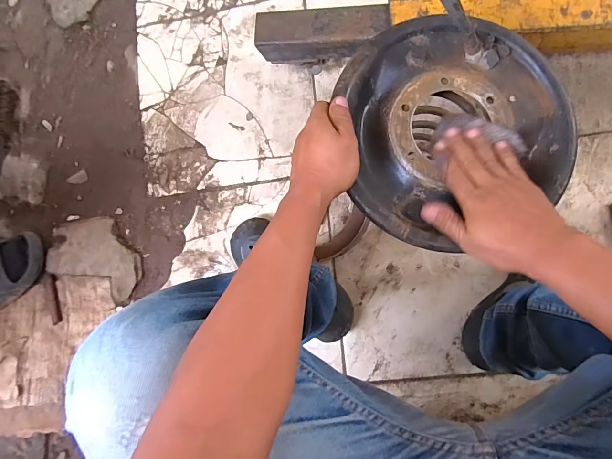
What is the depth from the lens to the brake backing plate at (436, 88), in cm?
40.9
